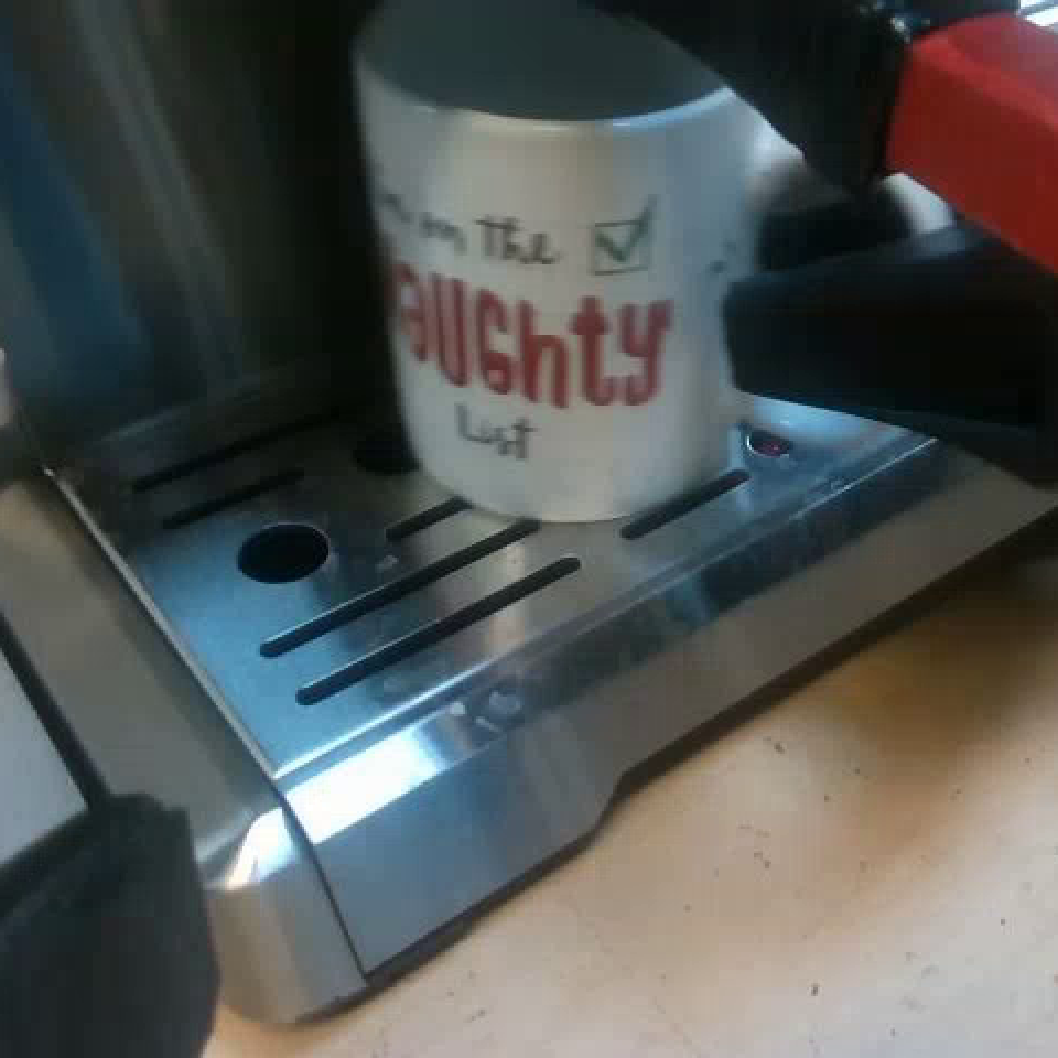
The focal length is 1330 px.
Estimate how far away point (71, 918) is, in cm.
9.9
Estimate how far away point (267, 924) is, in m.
0.242
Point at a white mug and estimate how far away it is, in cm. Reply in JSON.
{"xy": [538, 289], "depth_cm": 25.2}
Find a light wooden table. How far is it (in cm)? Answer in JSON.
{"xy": [935, 838], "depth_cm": 30.5}
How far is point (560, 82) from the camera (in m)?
0.235
